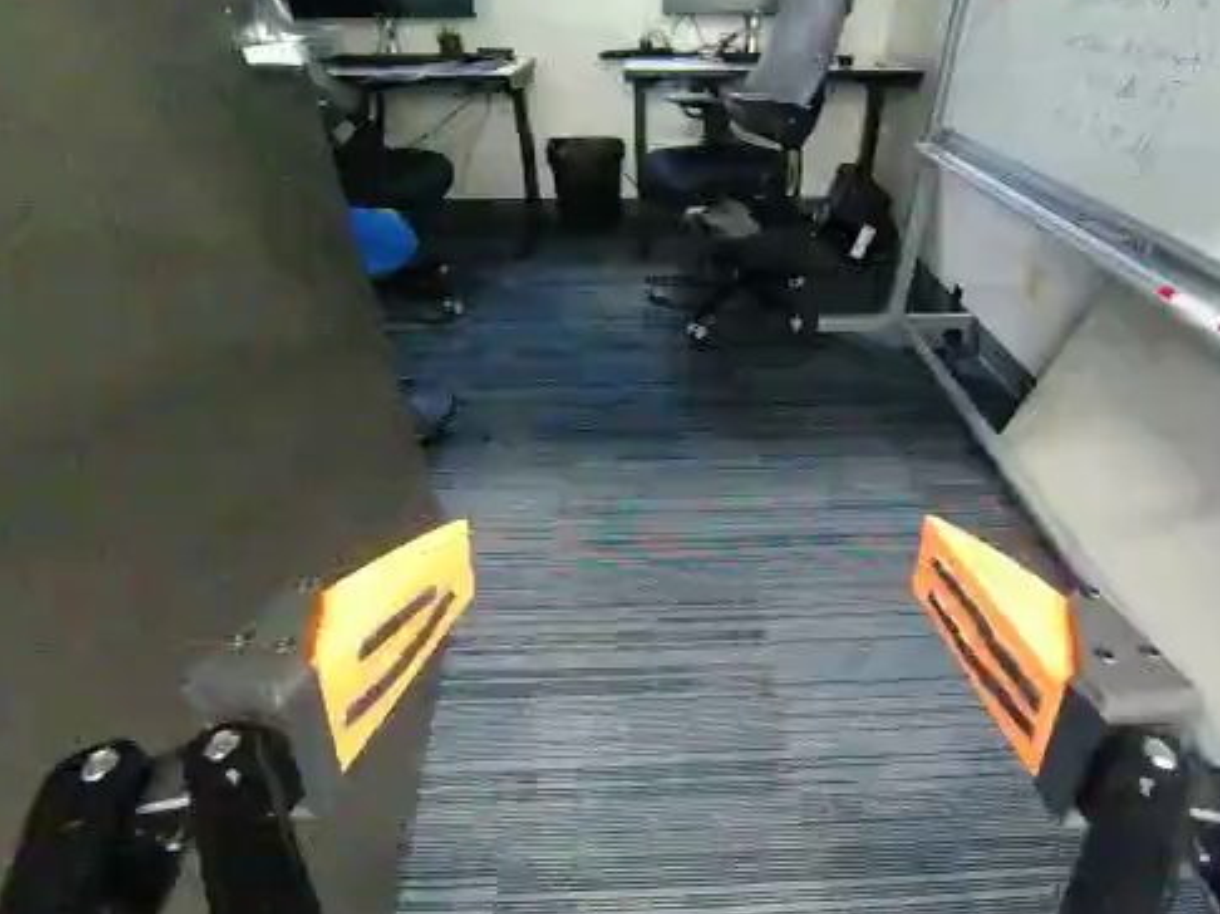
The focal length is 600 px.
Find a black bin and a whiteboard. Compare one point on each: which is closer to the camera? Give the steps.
Black bin: at (588, 161), depth ≈ 289.7 cm
Whiteboard: at (1213, 41), depth ≈ 85.3 cm
Depths: 85.3 < 289.7
Closer to the camera: whiteboard
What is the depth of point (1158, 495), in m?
1.126
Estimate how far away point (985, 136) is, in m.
1.471
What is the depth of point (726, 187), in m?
1.900
